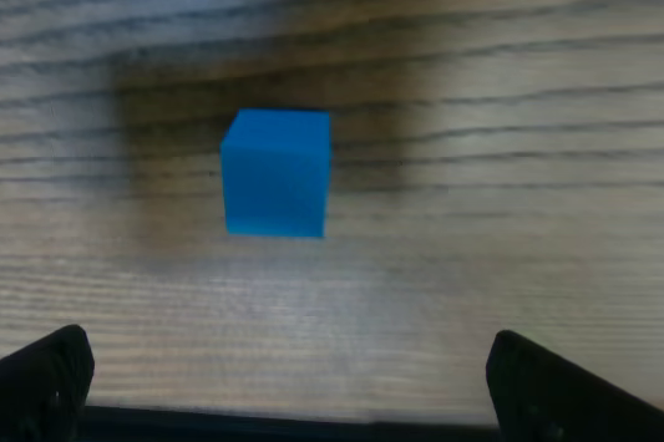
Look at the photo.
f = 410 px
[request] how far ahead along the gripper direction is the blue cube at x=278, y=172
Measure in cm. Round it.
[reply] ~2 centimetres
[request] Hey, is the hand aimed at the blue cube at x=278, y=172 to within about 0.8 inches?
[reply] no
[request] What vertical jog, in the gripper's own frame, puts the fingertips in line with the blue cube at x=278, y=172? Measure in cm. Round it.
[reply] up by 4 centimetres
